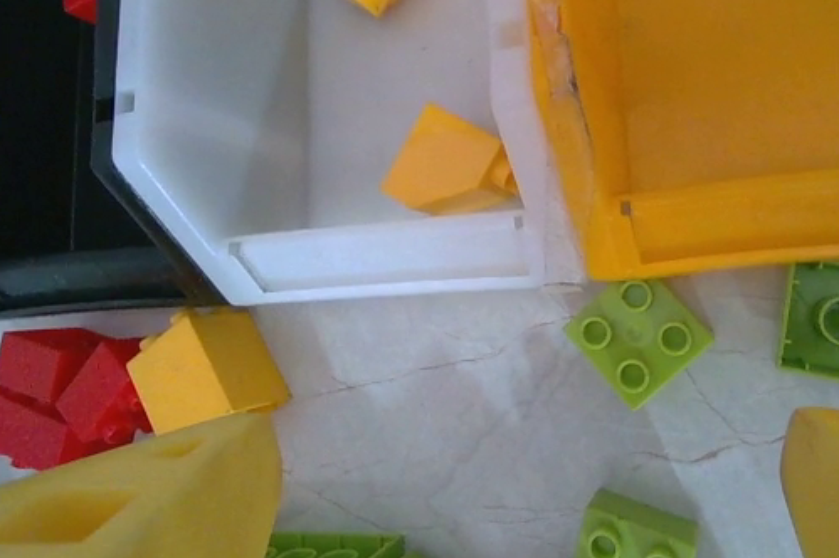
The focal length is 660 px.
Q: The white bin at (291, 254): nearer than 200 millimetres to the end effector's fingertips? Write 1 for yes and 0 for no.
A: 1
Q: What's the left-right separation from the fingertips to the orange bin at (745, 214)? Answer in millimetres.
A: 55 millimetres right.
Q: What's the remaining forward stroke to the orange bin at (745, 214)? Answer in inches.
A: Approx. 3.1 inches.
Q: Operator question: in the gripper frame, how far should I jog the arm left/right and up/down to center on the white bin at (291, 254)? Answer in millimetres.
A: 72 millimetres left, 33 millimetres down.
